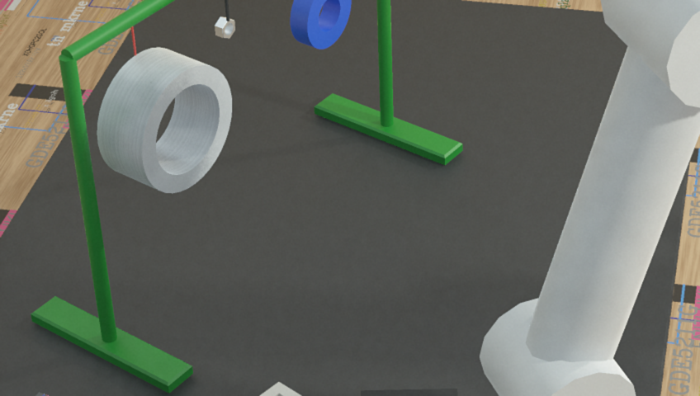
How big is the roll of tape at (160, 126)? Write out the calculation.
Real size ≈ 10.5 cm
Edges: (137, 181), (190, 58)
Size in the image = sqrt((190 - 137)^2 + (181 - 58)^2) = 134 px
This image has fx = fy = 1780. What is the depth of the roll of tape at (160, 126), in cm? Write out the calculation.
Distance from the camera = focal length * real size / size in the image = 1780 * 10.5 / 134 = 139.5 cm
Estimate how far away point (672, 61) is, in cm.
110.4
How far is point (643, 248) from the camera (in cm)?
120.7
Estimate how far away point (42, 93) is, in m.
3.171
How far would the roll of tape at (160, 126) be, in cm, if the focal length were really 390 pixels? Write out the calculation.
Distance from the camera = focal length * real size / size in the image = 390 * 10.5 / 134 = 30.6 cm
